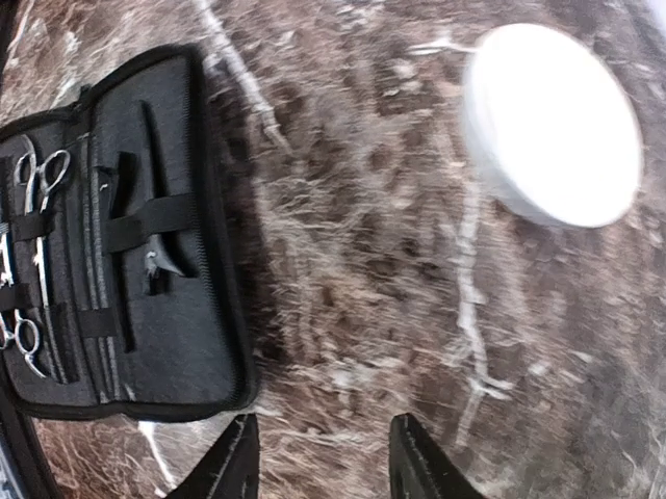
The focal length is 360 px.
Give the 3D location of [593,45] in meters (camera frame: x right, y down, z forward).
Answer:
(0.245, -0.186, 0.221)

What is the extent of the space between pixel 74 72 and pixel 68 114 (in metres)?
0.047

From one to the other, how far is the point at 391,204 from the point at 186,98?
13.5 centimetres

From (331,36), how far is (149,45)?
5.24 inches

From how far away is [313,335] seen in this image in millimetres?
202

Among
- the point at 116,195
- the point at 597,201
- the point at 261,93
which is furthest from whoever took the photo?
the point at 261,93

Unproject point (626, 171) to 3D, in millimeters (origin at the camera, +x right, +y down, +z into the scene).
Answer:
(170, -44, 146)

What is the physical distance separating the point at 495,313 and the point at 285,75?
7.99 inches

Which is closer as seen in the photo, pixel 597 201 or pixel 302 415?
pixel 597 201

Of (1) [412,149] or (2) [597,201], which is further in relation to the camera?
(1) [412,149]

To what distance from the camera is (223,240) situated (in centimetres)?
18.3

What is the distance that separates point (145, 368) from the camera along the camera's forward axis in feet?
0.610

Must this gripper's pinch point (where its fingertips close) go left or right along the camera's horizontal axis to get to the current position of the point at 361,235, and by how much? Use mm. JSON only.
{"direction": "right", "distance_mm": 22}

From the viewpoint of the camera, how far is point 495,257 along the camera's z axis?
20.8 centimetres

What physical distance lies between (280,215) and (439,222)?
95 millimetres

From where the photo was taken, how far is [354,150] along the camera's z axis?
0.209 meters

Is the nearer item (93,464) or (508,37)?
(508,37)

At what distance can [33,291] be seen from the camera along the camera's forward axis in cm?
18.9

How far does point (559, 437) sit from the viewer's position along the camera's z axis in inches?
7.94

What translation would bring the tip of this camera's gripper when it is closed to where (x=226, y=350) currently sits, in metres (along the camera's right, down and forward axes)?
(-0.050, -0.001, 0.079)

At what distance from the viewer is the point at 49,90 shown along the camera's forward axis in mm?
206

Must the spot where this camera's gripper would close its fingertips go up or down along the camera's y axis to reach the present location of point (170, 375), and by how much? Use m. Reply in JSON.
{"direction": "down", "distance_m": 0.019}

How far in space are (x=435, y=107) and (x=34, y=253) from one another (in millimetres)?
287

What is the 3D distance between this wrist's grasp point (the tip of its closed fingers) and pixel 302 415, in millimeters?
116

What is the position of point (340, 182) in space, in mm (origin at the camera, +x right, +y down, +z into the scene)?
(10, -40, 208)

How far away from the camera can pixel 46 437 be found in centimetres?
19.1

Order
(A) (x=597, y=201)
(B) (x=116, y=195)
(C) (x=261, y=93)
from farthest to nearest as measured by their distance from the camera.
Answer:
(C) (x=261, y=93) > (B) (x=116, y=195) > (A) (x=597, y=201)
